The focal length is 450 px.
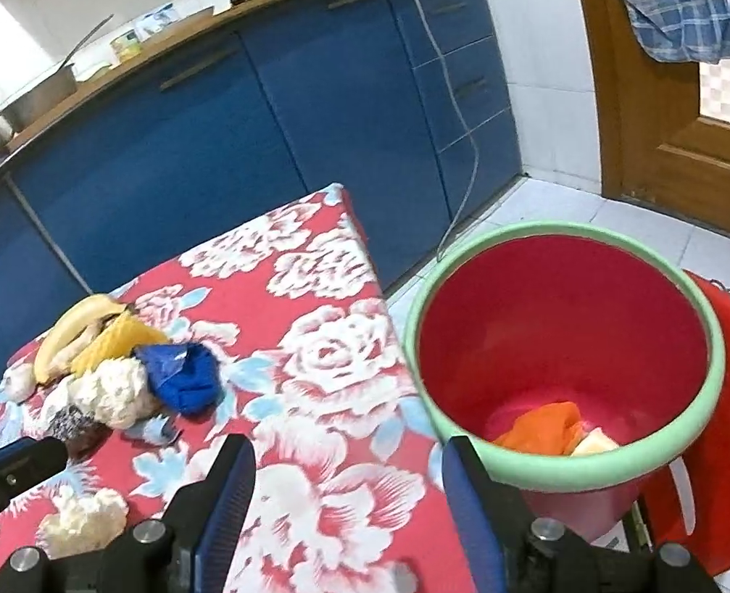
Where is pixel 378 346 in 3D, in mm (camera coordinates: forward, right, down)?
(310, 10, 35)

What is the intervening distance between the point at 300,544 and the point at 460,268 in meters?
0.258

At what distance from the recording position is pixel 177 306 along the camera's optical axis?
446mm

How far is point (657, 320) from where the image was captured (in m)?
0.334

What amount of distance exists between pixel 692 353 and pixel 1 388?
81.4 centimetres

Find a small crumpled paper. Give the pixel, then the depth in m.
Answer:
[83,517], 0.215 m

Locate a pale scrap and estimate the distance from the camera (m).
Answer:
(597, 441), 0.438 m

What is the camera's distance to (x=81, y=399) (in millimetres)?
267

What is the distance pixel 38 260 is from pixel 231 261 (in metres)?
0.408

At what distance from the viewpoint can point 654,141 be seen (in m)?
0.975

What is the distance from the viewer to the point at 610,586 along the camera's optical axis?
60mm

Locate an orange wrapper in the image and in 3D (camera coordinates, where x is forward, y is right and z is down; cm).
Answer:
[543, 423], at (45.9, 20.2, 14.0)

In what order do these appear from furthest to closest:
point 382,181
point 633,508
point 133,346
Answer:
point 382,181, point 633,508, point 133,346

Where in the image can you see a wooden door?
(717, 104)

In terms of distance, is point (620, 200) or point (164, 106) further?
point (620, 200)

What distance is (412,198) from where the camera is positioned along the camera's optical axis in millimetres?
1117

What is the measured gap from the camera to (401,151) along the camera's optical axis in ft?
3.407

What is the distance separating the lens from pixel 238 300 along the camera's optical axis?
414 mm

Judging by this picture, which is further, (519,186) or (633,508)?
(519,186)

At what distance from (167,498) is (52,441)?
0.116m

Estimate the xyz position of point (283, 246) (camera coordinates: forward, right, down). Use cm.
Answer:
(46.2, -8.5, -5.4)
